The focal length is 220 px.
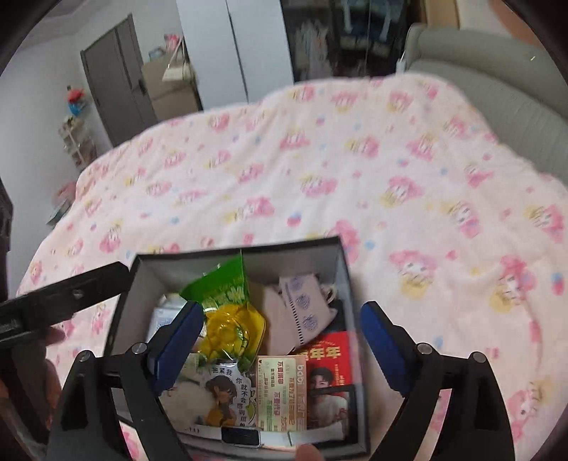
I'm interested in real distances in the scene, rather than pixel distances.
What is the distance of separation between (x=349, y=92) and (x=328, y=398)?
815 millimetres

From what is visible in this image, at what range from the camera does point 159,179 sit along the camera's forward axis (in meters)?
0.618

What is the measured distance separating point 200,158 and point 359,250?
23.29 inches

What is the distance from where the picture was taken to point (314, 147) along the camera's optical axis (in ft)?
1.894

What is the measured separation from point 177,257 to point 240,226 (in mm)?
169

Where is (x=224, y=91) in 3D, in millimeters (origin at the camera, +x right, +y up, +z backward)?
(-462, 1235, -1441)

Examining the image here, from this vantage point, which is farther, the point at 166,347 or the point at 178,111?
the point at 178,111

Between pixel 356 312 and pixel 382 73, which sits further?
pixel 382 73

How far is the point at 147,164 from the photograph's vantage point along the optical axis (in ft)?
2.229

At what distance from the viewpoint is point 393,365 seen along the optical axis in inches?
2.64

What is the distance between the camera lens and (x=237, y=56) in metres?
1.214

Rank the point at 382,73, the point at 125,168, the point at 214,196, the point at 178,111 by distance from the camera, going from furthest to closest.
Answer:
the point at 178,111 → the point at 382,73 → the point at 125,168 → the point at 214,196

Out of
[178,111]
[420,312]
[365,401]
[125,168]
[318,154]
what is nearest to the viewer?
[365,401]

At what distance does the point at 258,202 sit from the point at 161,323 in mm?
312

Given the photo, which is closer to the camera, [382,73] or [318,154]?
[318,154]

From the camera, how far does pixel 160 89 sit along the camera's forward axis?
1.381 m

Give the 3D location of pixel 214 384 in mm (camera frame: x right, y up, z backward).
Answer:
(-73, -156, -195)

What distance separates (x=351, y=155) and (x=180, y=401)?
614mm

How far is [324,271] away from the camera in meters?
0.301

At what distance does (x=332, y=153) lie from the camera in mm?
551

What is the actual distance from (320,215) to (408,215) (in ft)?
0.570

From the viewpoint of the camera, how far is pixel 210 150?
0.677m

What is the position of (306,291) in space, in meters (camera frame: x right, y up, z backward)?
(0.031, -0.058, -0.257)
